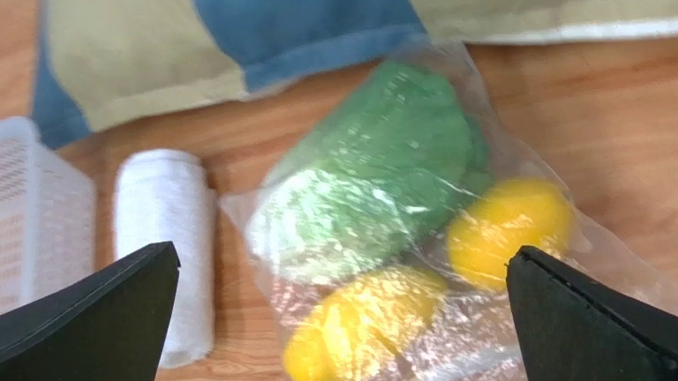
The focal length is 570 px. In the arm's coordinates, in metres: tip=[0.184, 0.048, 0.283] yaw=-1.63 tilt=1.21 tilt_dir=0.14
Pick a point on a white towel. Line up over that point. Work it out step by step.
White towel: at (165, 197)
Spot straight below the gripper: (528, 314)
Offset right in the picture ≈ -0.287 m
Offset up in the picture ≈ 0.105 m
Picture right, in the arm's axes = (cos(yaw), sin(yaw)) = (cos(-1.63), sin(-1.63)) = (-0.059, -0.998)
Picture up, in the arm's axes = (-sin(yaw), cos(yaw)) = (0.998, -0.059)
Move = offset right × picture right + offset up × picture up = -0.287 × (-0.059, -0.998) + 0.105 × (0.998, -0.059) = (0.122, 0.280) m
New position = tip + move = (0.184, 0.048) + (0.122, 0.280) = (0.306, 0.328) m
Length of the move = √(0.122² + 0.280²) = 0.305 m
Lined up to begin with (within 0.02 m)? 0.305 ≥ 0.02, so no
